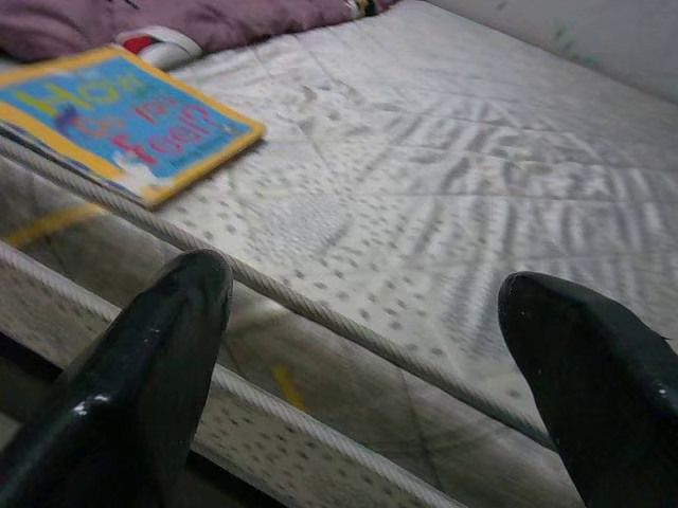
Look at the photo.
**Question:** What's the depth to pixel (511, 257)? Answer in centimeters.
**Answer:** 38.3 cm

**Question:** Could you estimate how far pixel (658, 354) is from the camera? Answer in centimeters.
**Answer:** 6.3 cm

**Question:** Need depth of pixel (415, 175) from the camera. Answer in centimeters.
**Answer:** 45.2 cm

**Question:** For pixel (192, 202) and pixel (267, 409), how much farther from the camera is the first? Answer in centimeters.
**Answer:** 4.3 cm

**Question:** Pixel (284, 270) from pixel (74, 249), distance? Answer in centimeters.
**Answer:** 14.5 cm

**Question:** So how far is pixel (658, 354) from pixel (511, 257)? Answer in centimeters.
**Answer:** 33.7 cm

**Question:** Estimate how far from the lens pixel (284, 270) is. Answer in centimeters.
**Answer:** 29.6 cm

**Question:** Pixel (267, 409) to pixel (192, 202), how far? Answer in centimeters.
**Answer:** 16.1 cm

